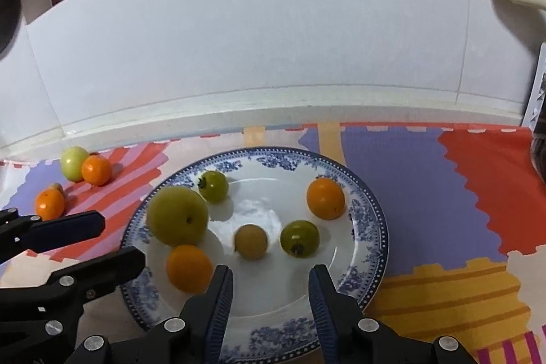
> With pixel x increasing to the right, is the green fruit located at (177,216)'s x-coordinate minus the image centre's x negative or positive?
negative
> Splitting the image down the middle, would the left piece hold less or more of the green fruit located at (177,216) than the right piece?
more
